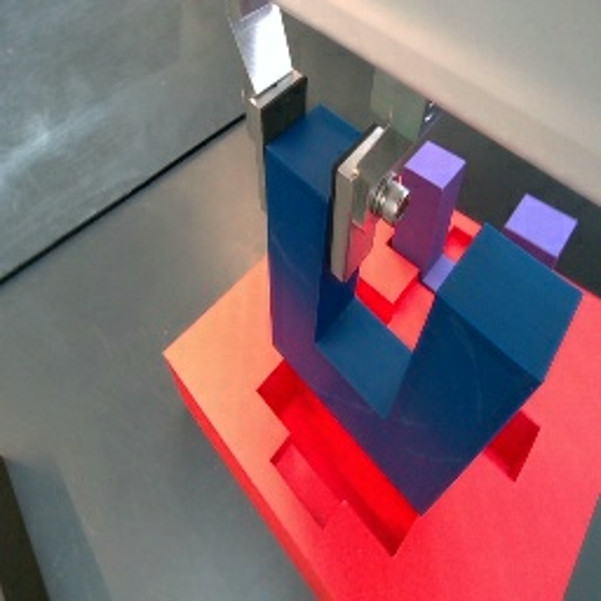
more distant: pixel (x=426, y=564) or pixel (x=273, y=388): Pixel (x=273, y=388)
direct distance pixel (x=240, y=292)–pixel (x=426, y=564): 17.3 cm
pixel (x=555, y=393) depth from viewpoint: 21.9 cm
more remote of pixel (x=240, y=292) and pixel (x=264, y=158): Pixel (x=240, y=292)
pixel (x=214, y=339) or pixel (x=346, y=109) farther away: Pixel (x=346, y=109)
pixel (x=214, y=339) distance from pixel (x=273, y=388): 4.8 cm
